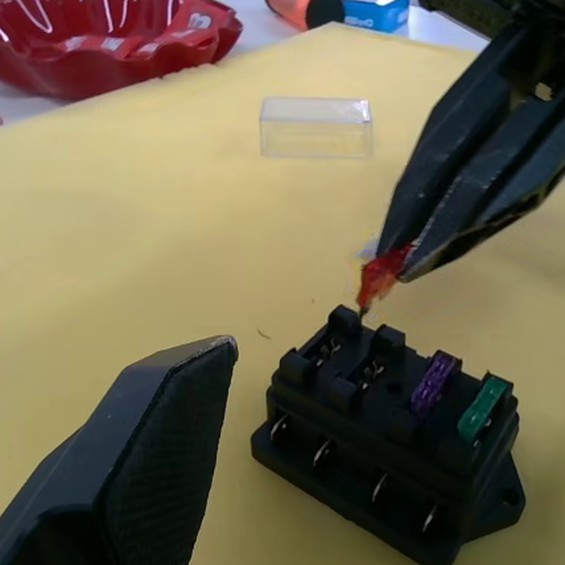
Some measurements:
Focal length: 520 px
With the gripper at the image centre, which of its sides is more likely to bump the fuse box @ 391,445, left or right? right
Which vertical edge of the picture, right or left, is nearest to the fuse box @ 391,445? right
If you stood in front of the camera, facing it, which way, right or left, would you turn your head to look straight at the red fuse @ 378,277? left
